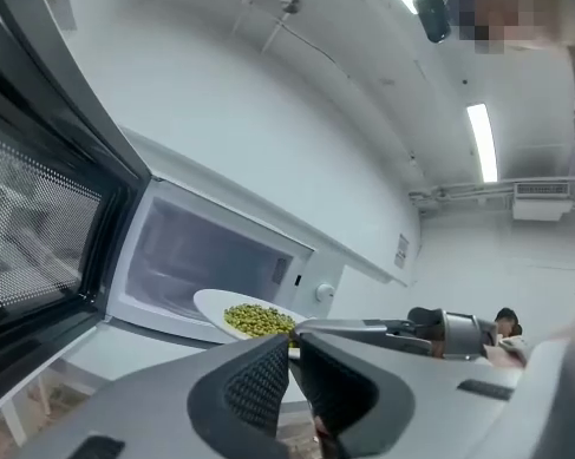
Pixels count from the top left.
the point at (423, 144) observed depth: 2.14 metres
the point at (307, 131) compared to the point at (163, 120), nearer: the point at (163, 120)
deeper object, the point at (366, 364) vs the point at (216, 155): the point at (216, 155)
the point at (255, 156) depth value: 1.51 metres
